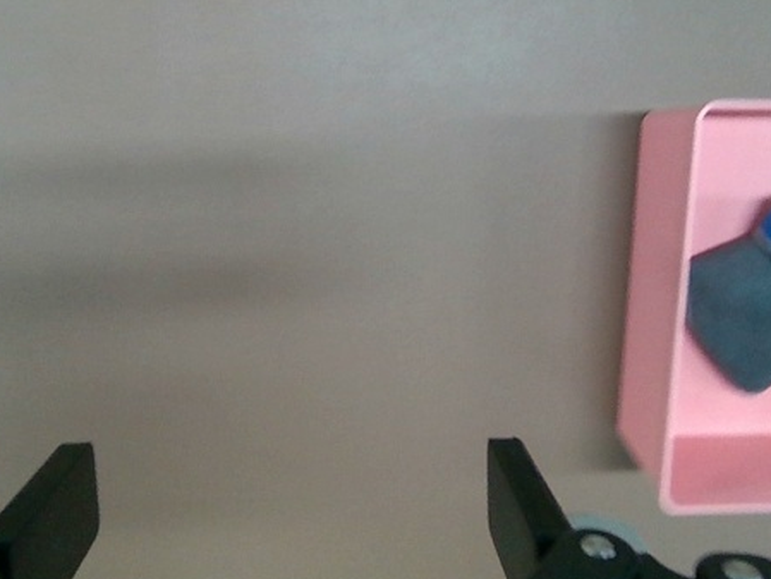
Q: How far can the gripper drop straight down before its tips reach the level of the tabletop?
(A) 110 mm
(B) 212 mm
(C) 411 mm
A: (C)
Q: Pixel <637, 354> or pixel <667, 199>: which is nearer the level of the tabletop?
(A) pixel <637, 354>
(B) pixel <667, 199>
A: (A)
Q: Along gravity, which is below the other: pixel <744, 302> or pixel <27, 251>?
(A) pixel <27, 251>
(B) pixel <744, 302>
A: (A)
